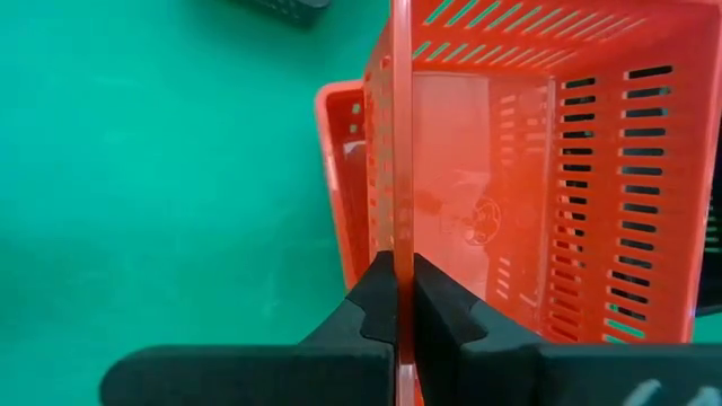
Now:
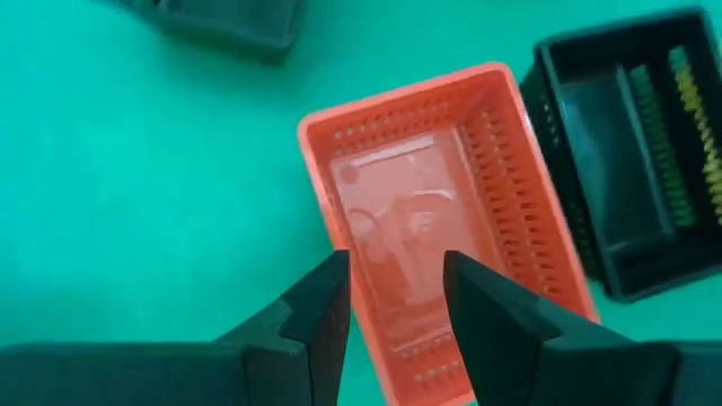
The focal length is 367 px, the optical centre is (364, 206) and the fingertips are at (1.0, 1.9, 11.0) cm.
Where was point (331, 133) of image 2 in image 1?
[349, 107]
